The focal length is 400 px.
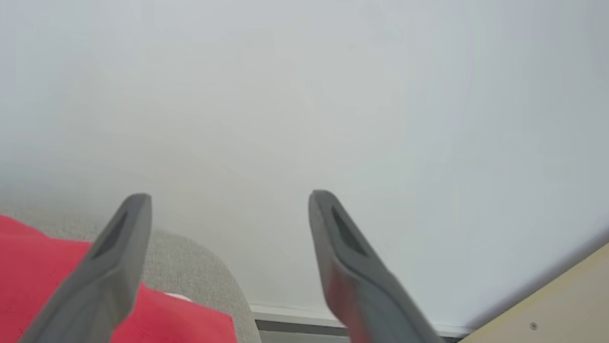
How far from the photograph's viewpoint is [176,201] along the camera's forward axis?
47.0cm

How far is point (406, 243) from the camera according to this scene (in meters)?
0.656

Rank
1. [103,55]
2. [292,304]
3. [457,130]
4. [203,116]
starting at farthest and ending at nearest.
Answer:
[292,304] > [457,130] > [203,116] > [103,55]

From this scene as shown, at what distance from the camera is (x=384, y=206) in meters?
0.582

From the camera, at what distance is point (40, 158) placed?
1.243 ft

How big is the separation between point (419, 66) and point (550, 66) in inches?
6.55

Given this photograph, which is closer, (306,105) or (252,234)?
(306,105)

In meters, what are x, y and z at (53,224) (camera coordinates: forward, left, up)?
(0.265, 0.181, -0.038)

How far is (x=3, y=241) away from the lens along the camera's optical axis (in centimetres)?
16.0

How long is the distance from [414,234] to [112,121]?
47.0 cm

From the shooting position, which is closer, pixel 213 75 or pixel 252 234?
pixel 213 75

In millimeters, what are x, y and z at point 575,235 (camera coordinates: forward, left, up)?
(798, -495, -120)

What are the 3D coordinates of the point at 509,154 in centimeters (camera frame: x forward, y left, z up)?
(58.1, -27.3, 2.2)

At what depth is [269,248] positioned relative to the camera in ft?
1.886

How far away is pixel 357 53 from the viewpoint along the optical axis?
41.7cm

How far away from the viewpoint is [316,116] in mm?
454

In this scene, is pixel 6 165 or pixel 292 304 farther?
pixel 292 304

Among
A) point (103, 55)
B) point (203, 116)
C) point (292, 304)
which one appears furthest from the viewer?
point (292, 304)

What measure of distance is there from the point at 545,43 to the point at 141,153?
453 mm

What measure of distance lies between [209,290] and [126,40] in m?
0.230

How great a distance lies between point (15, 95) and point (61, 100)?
1.56 inches

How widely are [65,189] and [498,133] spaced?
1.740ft

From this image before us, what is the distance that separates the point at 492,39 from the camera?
0.453 m
